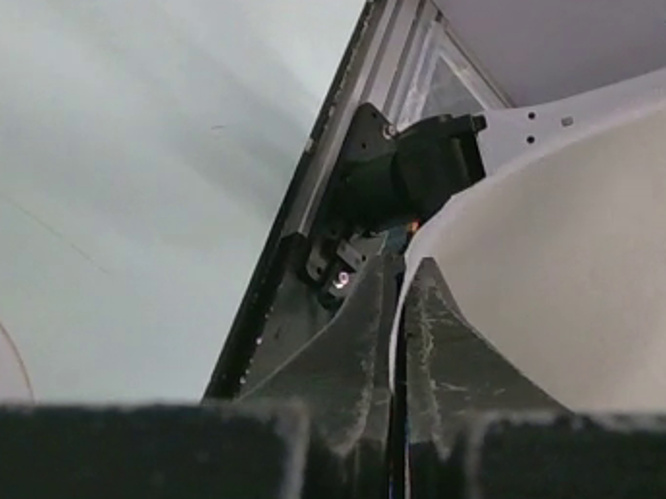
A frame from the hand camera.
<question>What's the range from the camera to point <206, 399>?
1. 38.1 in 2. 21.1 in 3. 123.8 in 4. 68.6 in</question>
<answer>2. 21.1 in</answer>
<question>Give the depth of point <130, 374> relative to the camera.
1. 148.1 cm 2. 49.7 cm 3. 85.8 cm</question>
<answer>2. 49.7 cm</answer>
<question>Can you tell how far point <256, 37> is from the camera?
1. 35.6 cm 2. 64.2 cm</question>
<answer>2. 64.2 cm</answer>
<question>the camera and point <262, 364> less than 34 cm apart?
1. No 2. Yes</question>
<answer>1. No</answer>
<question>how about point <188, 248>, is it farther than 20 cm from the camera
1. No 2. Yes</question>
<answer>2. Yes</answer>
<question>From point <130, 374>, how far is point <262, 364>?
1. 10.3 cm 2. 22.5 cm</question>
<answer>1. 10.3 cm</answer>
